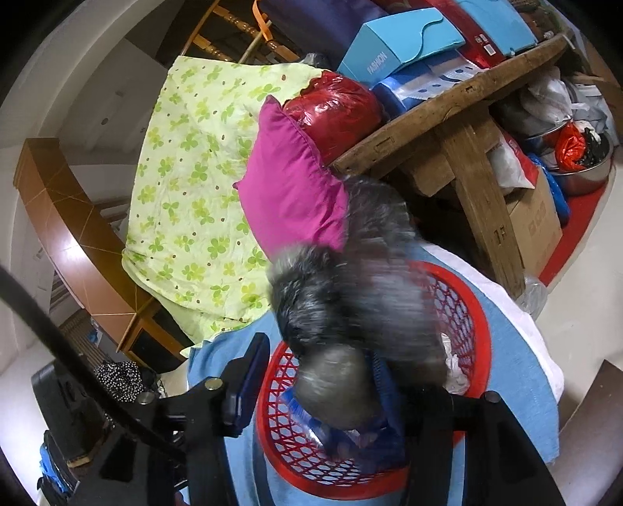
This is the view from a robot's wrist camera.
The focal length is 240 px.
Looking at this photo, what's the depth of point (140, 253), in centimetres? 112.0 centimetres
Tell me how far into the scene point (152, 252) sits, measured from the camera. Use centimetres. 111.7 centimetres
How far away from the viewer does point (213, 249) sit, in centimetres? 111.9 centimetres
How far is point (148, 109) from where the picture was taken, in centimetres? 201.1 centimetres
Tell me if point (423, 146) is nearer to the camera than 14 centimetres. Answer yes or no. no
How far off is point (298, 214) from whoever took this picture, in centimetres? 31.5 centimetres
